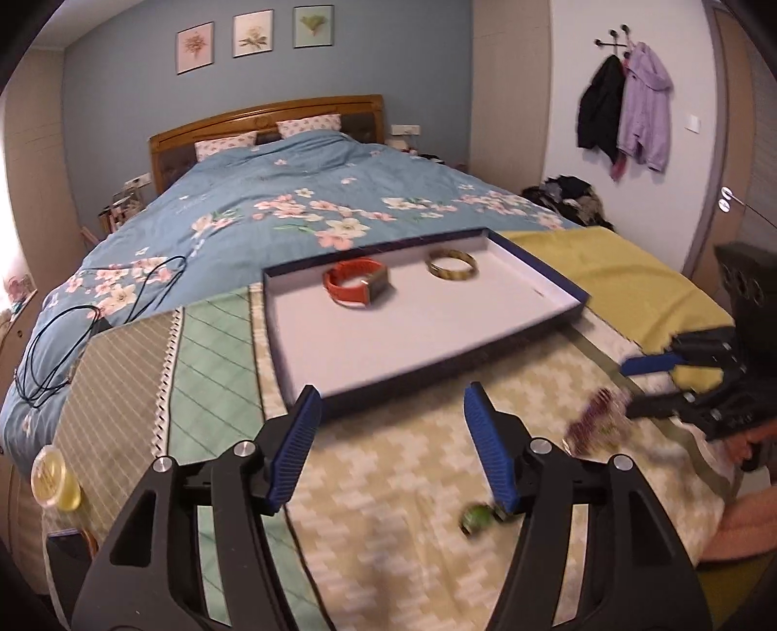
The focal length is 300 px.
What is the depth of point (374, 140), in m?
2.04
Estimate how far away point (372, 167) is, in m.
1.31
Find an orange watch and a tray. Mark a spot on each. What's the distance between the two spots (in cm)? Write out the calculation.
Orange watch: at (373, 283), depth ≈ 29.2 cm
Tray: at (430, 327), depth ≈ 27.3 cm
Offset in the image plane ≈ 6.8 cm
Depth offset = 29.2 - 27.3 = 1.9 cm
Straight-line distance = √(offset in the image plane² + depth offset²) = √(6.8² + 1.9²) = 7.1 cm
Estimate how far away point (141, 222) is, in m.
0.86
